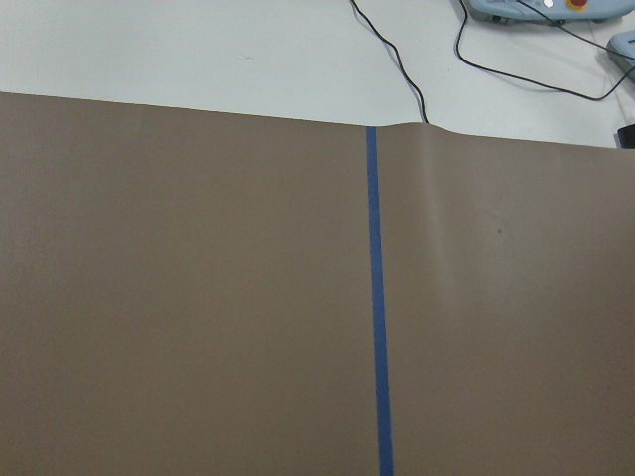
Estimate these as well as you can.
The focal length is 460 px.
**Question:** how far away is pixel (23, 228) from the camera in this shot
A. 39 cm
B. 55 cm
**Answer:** A

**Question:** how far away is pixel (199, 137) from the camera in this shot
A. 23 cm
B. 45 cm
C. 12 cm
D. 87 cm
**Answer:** B

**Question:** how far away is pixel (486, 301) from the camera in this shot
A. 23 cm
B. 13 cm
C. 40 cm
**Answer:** C

